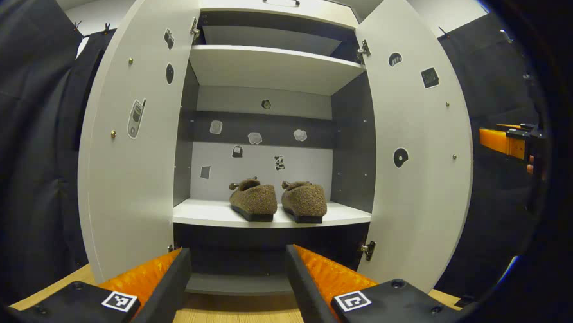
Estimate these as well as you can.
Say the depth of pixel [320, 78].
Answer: 69.4 centimetres
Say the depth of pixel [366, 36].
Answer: 52.3 centimetres
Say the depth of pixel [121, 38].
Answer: 14.1 centimetres
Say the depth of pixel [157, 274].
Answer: 9.0 centimetres
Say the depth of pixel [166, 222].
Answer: 38.2 centimetres
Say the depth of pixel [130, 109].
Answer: 21.1 centimetres
